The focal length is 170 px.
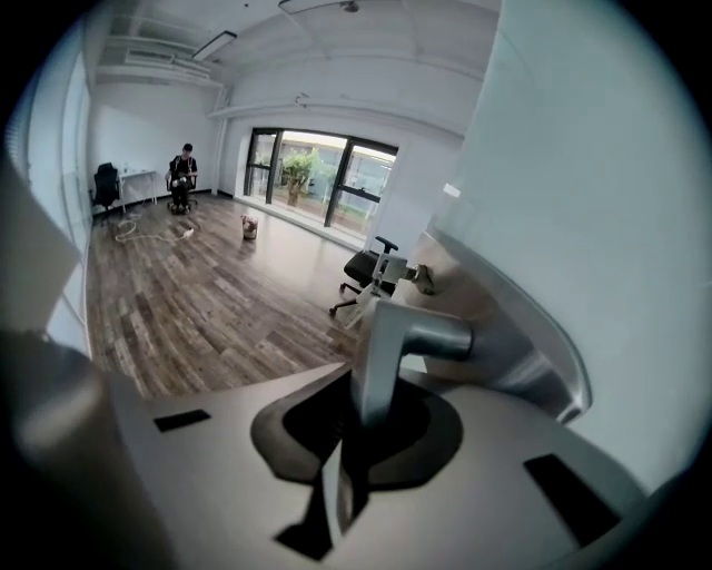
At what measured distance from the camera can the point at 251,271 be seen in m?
1.572

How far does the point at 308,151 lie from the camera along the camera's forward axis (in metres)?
2.667

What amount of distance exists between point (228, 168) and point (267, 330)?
4310 millimetres

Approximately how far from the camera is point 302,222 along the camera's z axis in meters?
2.971

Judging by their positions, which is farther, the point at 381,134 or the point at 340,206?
the point at 340,206

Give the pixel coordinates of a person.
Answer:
(180, 173)

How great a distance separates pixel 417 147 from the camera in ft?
6.182

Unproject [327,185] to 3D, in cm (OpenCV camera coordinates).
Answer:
(-54.8, -173.1, 284.1)

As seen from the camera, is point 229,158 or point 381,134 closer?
point 381,134

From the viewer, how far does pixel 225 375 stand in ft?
2.464

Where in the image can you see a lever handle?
(392, 340)

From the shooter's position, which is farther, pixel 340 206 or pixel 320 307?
pixel 340 206

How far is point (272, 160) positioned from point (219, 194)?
6.248ft

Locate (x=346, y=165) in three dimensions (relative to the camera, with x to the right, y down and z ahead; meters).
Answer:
(-0.185, -1.933, 2.534)

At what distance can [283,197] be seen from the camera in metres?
3.264

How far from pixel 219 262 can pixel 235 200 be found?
8.932 ft

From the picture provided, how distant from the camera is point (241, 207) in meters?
2.979

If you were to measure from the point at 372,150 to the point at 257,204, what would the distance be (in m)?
2.574

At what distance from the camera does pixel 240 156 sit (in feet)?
9.341
